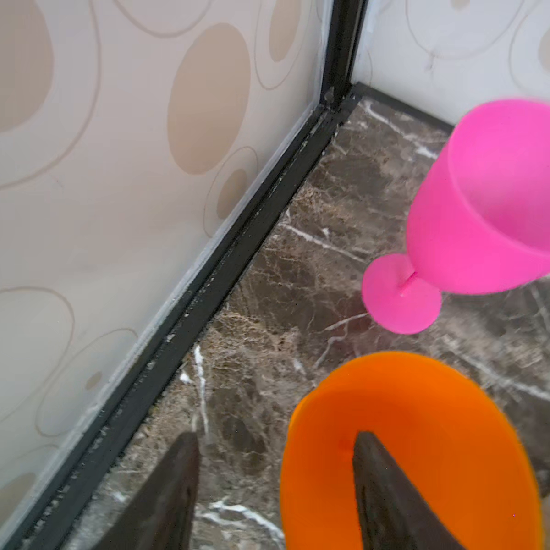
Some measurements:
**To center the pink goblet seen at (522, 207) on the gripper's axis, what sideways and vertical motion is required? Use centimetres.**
To center the pink goblet seen at (522, 207) on the tool axis, the gripper moves 14.5 cm to the right and 3.9 cm up.

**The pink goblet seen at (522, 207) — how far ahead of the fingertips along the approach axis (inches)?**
The pink goblet seen at (522, 207): 4.5 in.

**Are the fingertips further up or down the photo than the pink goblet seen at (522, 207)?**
The fingertips are further down in the photo.

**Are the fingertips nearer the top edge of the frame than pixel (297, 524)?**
Yes.

